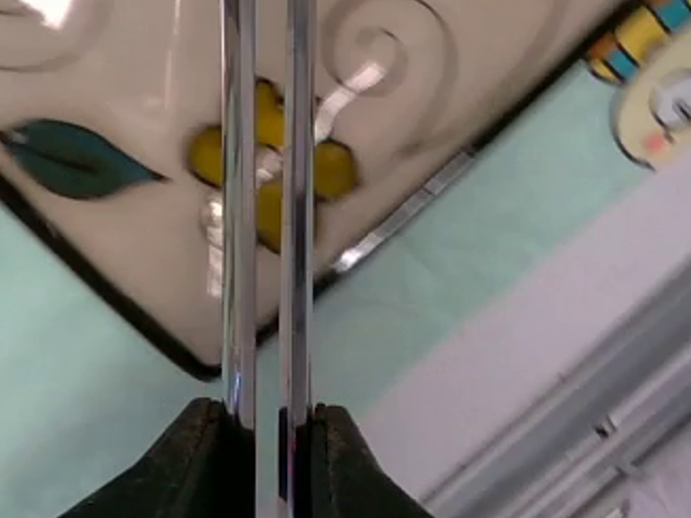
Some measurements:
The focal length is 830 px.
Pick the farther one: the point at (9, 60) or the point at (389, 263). point at (389, 263)
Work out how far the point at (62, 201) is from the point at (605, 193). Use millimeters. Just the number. 172
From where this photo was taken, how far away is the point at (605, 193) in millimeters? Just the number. 280
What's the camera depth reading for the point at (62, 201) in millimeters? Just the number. 231
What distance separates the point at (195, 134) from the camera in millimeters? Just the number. 236
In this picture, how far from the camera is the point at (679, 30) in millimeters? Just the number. 277
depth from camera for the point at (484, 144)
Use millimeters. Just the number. 256
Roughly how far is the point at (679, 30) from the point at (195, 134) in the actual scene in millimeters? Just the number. 159
